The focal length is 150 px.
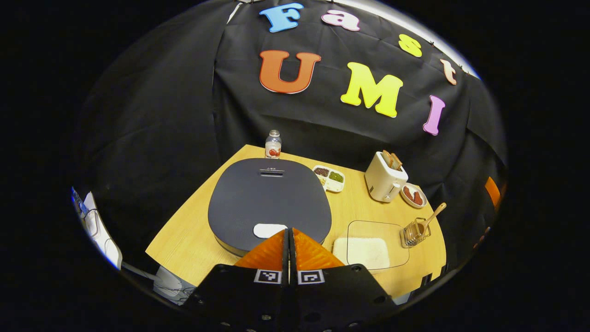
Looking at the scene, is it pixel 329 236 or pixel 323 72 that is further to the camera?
pixel 323 72

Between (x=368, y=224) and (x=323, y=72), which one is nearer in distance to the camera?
(x=368, y=224)

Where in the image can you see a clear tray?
[374,243]

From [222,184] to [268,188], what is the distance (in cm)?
9.0

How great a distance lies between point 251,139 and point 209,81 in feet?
1.574

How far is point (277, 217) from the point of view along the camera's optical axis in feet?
0.703

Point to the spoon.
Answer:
[429,219]

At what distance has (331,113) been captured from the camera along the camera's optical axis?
2.313 feet

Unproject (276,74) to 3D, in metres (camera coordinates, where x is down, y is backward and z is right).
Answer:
(-0.549, -0.616, -0.090)

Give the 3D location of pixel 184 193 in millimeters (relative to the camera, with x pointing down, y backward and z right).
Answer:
(167, -670, -641)

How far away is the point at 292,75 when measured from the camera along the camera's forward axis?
616 millimetres

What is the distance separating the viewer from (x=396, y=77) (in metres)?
0.510

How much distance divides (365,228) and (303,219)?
327mm

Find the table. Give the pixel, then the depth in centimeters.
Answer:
[189, 235], 28.3 centimeters

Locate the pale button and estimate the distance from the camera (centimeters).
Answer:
[270, 230], 19.2 centimeters

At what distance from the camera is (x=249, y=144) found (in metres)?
0.868

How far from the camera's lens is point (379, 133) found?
2.357 feet

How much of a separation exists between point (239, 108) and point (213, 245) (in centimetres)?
75.3

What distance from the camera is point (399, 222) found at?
436mm

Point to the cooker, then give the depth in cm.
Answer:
(269, 203), 23.7 cm

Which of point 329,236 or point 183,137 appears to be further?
point 183,137

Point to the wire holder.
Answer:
[415,232]

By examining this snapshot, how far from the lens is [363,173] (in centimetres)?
72.3
